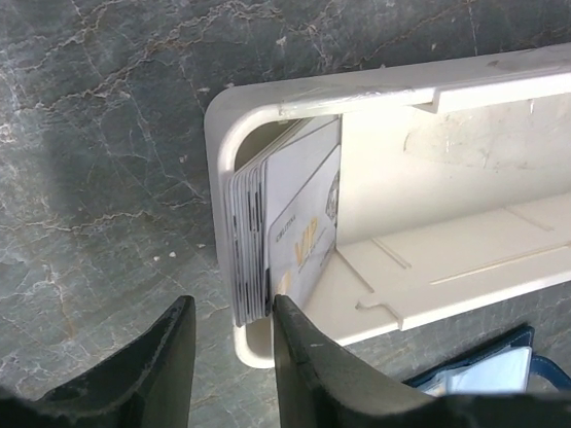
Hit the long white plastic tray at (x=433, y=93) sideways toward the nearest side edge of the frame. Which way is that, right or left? right
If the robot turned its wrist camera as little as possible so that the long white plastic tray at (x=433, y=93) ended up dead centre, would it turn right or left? right
